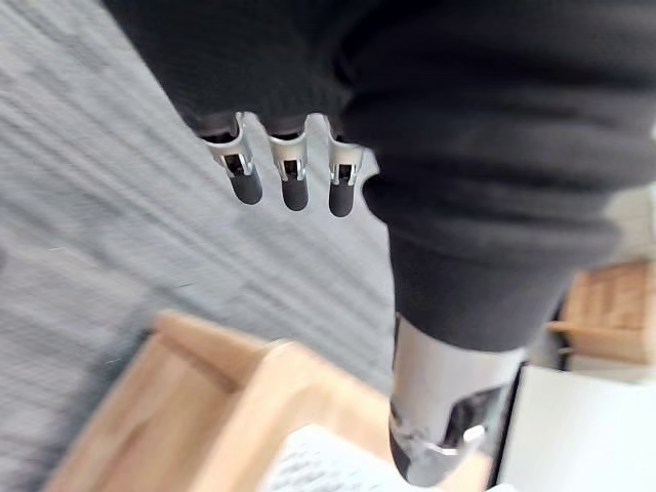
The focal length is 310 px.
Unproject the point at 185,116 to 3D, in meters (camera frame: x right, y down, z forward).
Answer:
(-0.041, -0.038, 0.085)

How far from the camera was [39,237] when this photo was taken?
1.460 feet

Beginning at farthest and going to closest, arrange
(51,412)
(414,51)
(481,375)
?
(51,412) > (481,375) > (414,51)

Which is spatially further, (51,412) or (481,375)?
(51,412)

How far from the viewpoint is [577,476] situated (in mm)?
1101

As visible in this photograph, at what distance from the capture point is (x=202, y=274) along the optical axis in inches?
22.51

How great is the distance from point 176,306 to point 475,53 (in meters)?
0.594

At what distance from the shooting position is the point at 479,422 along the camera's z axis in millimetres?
98

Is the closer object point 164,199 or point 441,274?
point 441,274

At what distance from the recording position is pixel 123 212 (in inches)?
19.75

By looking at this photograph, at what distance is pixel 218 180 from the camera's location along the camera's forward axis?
0.590 meters

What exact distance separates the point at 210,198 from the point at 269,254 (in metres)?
0.158

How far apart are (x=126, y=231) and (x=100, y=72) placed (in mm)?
251

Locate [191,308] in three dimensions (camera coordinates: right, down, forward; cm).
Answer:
(-25.8, 9.2, 55.8)

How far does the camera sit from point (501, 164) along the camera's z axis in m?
0.049

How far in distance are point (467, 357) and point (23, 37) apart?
69.0 cm

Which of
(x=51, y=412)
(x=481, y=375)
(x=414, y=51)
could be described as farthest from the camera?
(x=51, y=412)

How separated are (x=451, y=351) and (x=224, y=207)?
1.926 feet

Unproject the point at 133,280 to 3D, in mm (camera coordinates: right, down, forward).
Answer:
(-328, 39, 509)

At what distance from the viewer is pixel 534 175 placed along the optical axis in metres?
0.049

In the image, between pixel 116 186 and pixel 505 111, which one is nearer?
pixel 505 111

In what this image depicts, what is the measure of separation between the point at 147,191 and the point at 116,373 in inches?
11.73

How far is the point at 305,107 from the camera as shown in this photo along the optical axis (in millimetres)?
65
